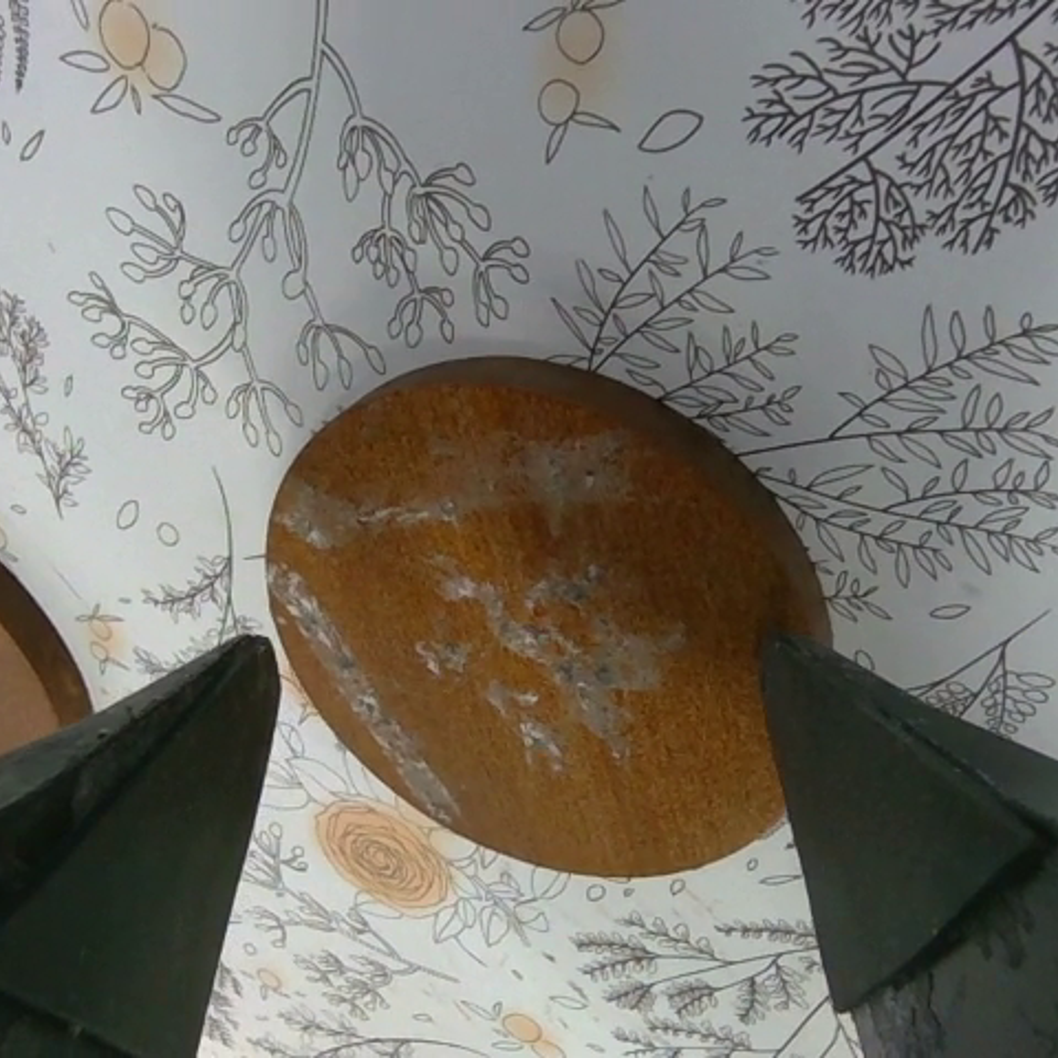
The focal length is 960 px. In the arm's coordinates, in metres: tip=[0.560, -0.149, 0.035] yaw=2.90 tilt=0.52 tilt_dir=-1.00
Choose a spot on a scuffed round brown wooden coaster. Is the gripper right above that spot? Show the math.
Scuffed round brown wooden coaster: at (543, 567)
Spot straight below the gripper: (565, 597)
Gap right in the image ≈ -0.003 m
Gap up in the image ≈ 0.004 m
Image right, in the arm's axes = (cos(yaw), sin(yaw)) = (cos(2.90), sin(2.90)) = (-0.971, 0.239)
Image up, in the arm's axes = (-sin(yaw), cos(yaw)) = (-0.239, -0.971)
Move = gap right × image right + gap up × image up = -0.003 × (-0.971, 0.239) + 0.004 × (-0.239, -0.971) = (0.002, -0.005) m
Target = tip + move = (0.560, -0.149) + (0.002, -0.005) = (0.562, -0.154) m
Distance to move = √(0.002² + (-0.005)²) = 0.005 m
Lined up (within 0.02 m)? 0.005 < 0.02, so yes
